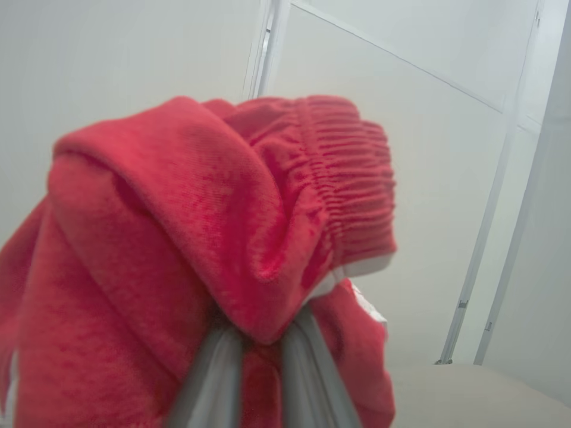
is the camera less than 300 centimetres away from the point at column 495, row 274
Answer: yes
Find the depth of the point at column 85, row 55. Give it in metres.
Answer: 0.555 metres
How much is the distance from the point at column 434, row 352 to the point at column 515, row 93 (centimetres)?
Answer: 105.4 centimetres
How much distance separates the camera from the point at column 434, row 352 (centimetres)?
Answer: 120.9 centimetres
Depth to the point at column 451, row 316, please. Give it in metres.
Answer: 1.242 metres
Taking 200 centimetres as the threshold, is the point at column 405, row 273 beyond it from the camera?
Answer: no
